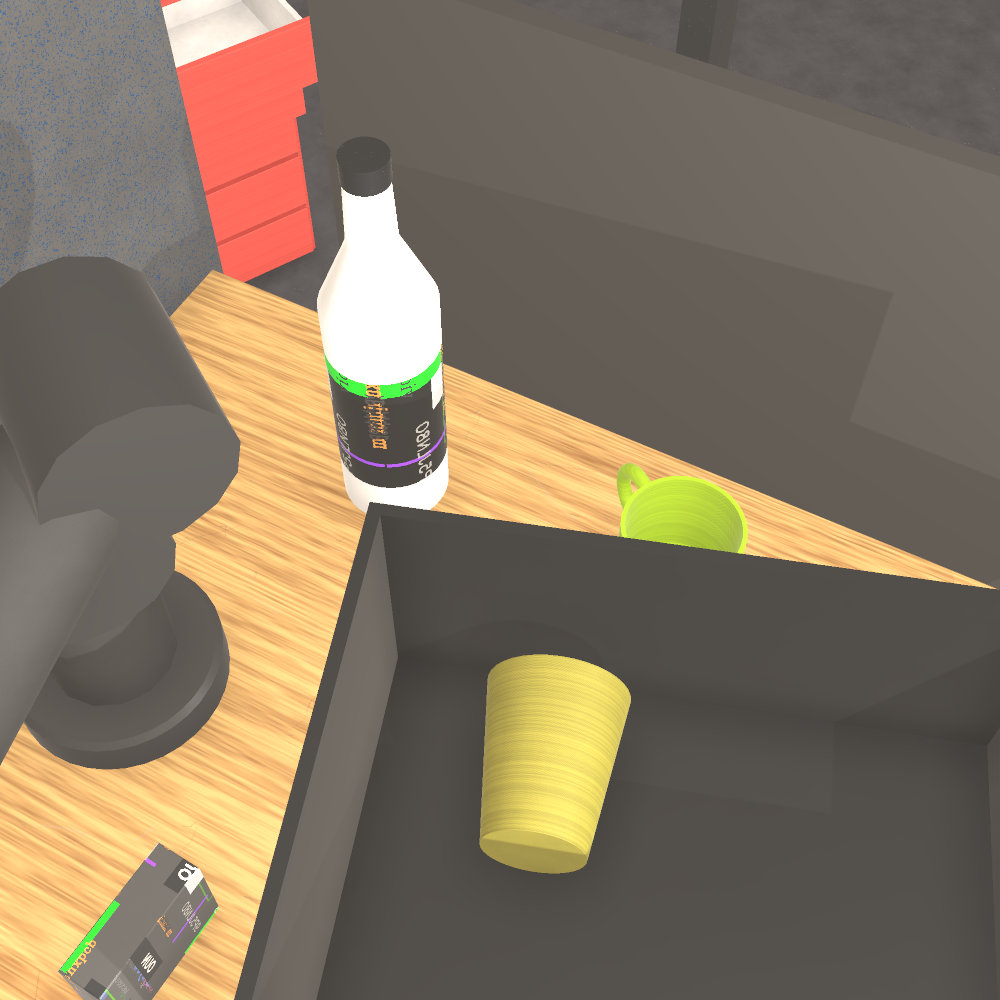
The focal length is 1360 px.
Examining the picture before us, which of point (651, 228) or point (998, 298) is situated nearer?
point (998, 298)

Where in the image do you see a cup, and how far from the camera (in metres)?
(548, 759), 0.773 metres

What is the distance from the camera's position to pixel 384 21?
1.097 meters

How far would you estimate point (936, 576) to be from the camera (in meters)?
0.943

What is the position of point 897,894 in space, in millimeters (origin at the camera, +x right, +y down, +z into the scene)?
(237, 236, 811)

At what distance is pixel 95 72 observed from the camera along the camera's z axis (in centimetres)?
88.7

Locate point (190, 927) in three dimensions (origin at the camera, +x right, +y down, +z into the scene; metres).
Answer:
(-0.178, 0.246, 0.781)

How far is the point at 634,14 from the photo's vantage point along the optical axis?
258.5cm

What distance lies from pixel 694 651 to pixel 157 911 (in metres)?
0.345

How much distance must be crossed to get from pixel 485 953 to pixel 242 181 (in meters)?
1.481

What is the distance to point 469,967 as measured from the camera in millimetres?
786

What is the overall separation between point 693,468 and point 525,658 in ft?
0.840

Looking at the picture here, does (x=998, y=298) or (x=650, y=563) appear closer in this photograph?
(x=650, y=563)

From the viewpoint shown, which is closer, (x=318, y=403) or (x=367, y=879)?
(x=367, y=879)

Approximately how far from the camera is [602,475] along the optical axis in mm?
993

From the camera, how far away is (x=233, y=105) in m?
1.762

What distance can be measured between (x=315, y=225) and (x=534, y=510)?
4.596ft

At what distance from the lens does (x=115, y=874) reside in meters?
0.820
